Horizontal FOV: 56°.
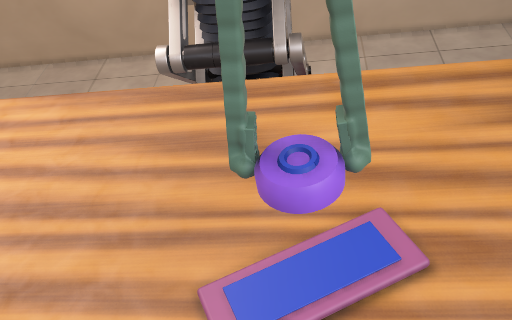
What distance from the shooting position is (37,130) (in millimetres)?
608

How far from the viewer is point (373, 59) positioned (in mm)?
1982

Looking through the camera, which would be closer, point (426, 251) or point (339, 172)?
point (339, 172)

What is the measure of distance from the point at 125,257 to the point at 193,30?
1.870 m

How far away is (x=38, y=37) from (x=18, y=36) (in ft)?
0.315

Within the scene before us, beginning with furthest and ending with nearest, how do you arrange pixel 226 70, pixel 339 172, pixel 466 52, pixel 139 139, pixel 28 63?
pixel 28 63 > pixel 466 52 > pixel 139 139 > pixel 339 172 > pixel 226 70

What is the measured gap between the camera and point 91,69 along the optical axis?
2.244 metres

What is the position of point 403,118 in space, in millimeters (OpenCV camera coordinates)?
(163, -46, 529)

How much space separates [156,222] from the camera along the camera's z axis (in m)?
0.464

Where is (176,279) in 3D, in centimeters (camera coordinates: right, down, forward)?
(-6.9, 10.3, 41.1)

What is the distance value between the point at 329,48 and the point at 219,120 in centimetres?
162.7

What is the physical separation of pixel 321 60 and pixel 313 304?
176.3cm

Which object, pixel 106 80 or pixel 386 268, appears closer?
pixel 386 268

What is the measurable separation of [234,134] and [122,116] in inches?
14.07

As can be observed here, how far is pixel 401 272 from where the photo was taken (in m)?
0.377

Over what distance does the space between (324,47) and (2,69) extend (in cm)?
158.2

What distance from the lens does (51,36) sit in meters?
2.239

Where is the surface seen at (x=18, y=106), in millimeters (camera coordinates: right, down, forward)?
(-328, -74, 658)

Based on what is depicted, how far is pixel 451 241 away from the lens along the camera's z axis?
40.2cm

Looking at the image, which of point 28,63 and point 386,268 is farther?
point 28,63

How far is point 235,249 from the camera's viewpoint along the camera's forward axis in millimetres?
427

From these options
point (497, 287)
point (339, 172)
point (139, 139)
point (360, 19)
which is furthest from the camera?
point (360, 19)

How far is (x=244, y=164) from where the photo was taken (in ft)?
0.981
